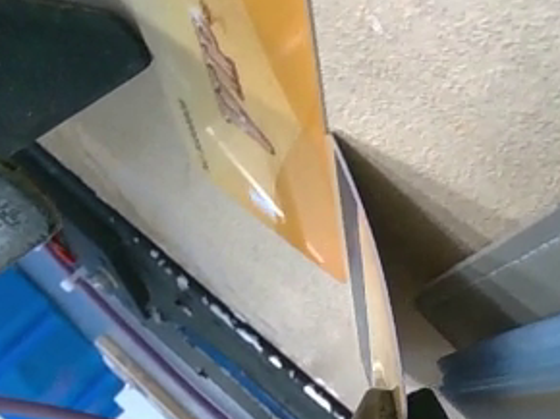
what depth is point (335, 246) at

16.9 centimeters

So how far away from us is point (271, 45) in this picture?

13.1 centimeters

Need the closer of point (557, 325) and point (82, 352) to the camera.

Point (557, 325)

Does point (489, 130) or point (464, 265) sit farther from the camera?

Point (464, 265)

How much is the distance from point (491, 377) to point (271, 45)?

6.7 centimeters

